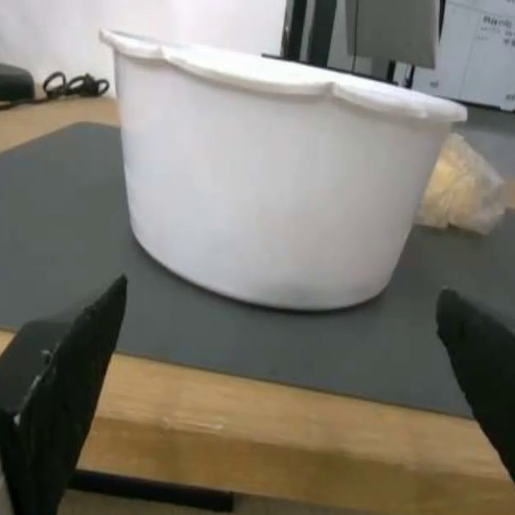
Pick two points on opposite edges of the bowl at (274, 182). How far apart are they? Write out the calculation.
True span ≈ 17.0 cm
Edge pixels: (122, 152), (418, 211)
Span in the image = √((418 − 122)² + (211 − 152)²) = 302 px
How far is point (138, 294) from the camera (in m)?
0.22
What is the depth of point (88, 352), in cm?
10.4
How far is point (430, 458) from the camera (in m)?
0.16
